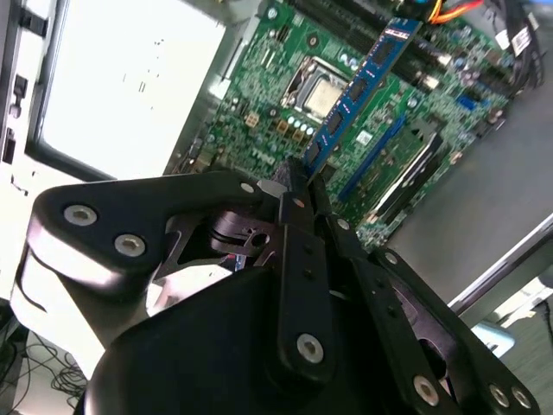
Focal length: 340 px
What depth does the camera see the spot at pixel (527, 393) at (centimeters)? It's 8 cm away.
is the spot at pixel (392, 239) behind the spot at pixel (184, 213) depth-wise Yep
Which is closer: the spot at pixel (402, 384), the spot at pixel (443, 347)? Should be the spot at pixel (402, 384).
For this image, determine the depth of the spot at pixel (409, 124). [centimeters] 32 cm or so.
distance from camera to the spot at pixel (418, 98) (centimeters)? Roughly 33 cm from the viewpoint.
